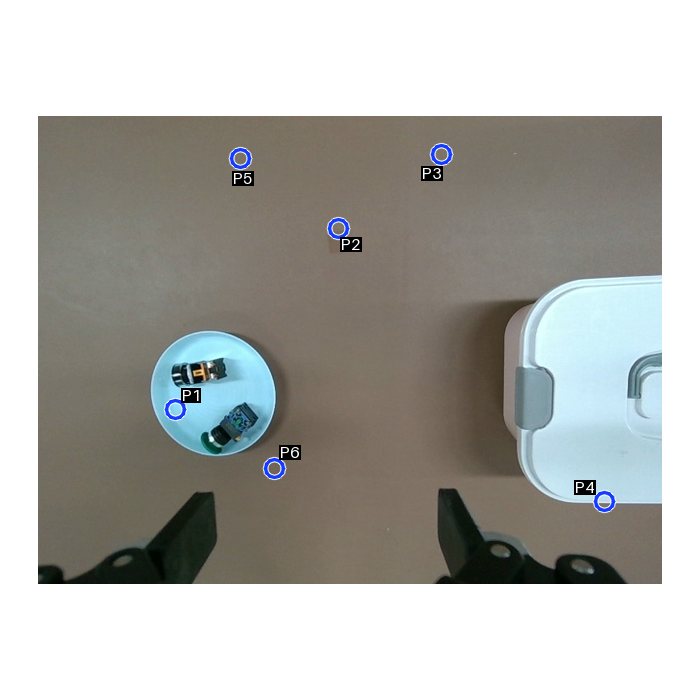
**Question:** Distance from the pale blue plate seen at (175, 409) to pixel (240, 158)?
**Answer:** I get 37.6 centimeters.

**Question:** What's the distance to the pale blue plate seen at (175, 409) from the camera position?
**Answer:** Estimated at 56.9 centimeters.

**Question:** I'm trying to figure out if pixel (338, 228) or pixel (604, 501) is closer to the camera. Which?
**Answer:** It's pixel (604, 501).

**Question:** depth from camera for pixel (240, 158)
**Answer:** About 52.0 centimeters.

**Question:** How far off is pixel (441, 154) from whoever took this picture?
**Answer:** I'd say 50.5 centimeters.

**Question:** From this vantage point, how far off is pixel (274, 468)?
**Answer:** Pixel (274, 468) sits about 57.6 centimeters away.

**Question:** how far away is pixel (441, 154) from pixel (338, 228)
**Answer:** Close to 16.9 centimeters.

